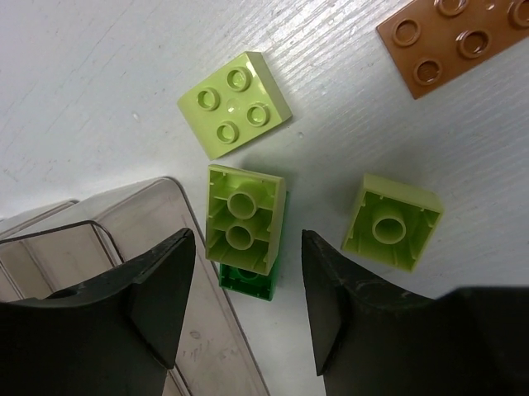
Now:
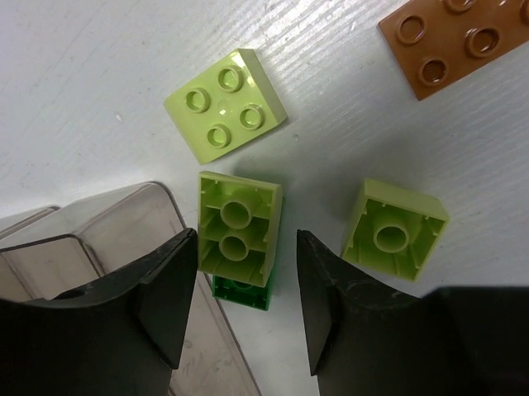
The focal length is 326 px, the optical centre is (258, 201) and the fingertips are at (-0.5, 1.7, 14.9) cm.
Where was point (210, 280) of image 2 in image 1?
[217, 270]
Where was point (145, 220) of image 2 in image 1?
[158, 212]
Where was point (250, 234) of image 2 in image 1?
[255, 224]
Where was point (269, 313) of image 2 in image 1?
[273, 303]
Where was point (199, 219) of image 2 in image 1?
[207, 210]
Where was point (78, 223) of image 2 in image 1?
[94, 213]
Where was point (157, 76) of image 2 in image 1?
[171, 77]
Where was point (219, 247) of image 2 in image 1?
[226, 236]
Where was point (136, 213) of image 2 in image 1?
[149, 205]
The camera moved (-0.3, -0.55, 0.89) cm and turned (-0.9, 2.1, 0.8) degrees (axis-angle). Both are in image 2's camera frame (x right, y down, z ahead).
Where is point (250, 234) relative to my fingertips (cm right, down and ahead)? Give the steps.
In image 1: (255, 224)
Lens distortion: small
Without the rotation = (255, 224) rotated by (0.9, -2.1, -0.8) degrees = (243, 219)
Disparity in y = 219 - 234 = -15 px
Pixels from centre = 219 - 201 = 18 px
Depth = (focal length × move down - pixels from centre × move ahead) / disparity = (326 × (-0.55) - 18 × 0.89) / (-15) = (-179.3 - 16.02) / (-15) = -195.32 / (-15) = 13.0 cm
Right of the camera = (x - centre x) × depth / focal length = (250 - 258) × 13.0 / 326 = -0.3 cm
Down from the camera = (y - centre y) × depth / focal length = (234 - 201) × 13.0 / 326 = 1.3 cm
From the fingertips = (right, down, depth) - fingertips = (-0.3, 1.3, 13.0) - (-0.5, 1.7, 14.9) = (0.2, -0.4, -1.9) cm
Between the fingers? maybe
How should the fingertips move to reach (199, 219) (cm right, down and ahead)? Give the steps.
In image 1: (207, 210)
Lens distortion: small
Without the rotation = (207, 210) rotated by (0.9, -2.1, -0.8) degrees = (195, 206)
Disparity in y = 206 - 219 = -13 px
Pixels from centre = 206 - 201 = 5 px
Depth = (focal length × move down - pixels from centre × move ahead) / disparity = (326 × (-0.55) - 5 × 0.89) / (-13) = (-179.3 - 4.45) / (-13) = -183.75 / (-13) = 14.1 cm
Right of the camera = (x - centre x) × depth / focal length = (199 - 258) × 14.1 / 326 = -2.6 cm
Down from the camera = (y - centre y) × depth / focal length = (219 - 201) × 14.1 / 326 = 0.8 cm
From the fingertips = (right, down, depth) - fingertips = (-2.6, 0.8, 14.1) - (-0.5, 1.7, 14.9) = (-2.1, -0.9, -0.8) cm
Between the fingers? maybe
